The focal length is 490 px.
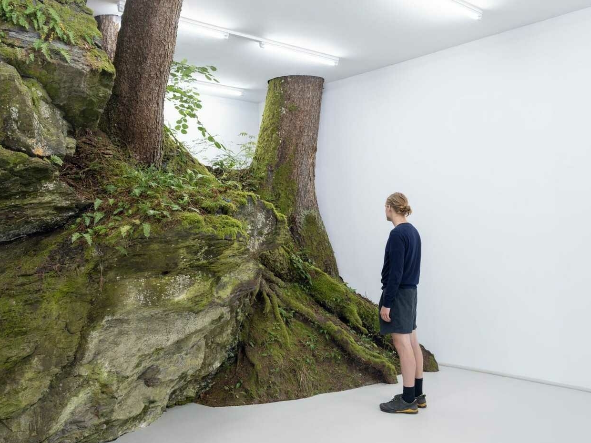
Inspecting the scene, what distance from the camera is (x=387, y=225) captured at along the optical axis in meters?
8.03

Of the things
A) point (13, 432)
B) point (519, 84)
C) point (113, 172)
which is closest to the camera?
point (13, 432)

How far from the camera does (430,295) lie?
7.30 meters

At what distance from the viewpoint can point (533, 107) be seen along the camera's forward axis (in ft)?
21.0

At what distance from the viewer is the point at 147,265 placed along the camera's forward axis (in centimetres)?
386

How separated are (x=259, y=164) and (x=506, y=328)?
445 centimetres

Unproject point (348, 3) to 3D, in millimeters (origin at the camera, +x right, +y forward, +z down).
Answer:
(632, 5899, -2609)

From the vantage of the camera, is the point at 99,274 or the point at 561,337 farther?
the point at 561,337

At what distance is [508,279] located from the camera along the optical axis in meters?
6.47

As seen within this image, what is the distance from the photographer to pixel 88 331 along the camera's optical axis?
145 inches

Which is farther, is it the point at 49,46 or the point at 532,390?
the point at 532,390

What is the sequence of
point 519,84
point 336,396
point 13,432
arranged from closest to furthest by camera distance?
point 13,432, point 336,396, point 519,84

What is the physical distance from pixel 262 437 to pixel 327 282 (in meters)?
3.14

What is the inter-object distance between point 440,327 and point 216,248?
4312mm

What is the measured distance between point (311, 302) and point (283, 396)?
69.9 inches

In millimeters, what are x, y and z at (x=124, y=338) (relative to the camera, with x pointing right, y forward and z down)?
(-1357, 3848, 930)

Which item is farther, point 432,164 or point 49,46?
point 432,164

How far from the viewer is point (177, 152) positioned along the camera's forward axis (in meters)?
5.81

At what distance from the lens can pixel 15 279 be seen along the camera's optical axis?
3543 millimetres

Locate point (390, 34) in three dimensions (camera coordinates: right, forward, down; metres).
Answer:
(1.32, 6.91, -2.61)

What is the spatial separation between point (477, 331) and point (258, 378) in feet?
10.7

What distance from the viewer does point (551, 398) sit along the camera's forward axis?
5444 millimetres

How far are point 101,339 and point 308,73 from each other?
6.26m
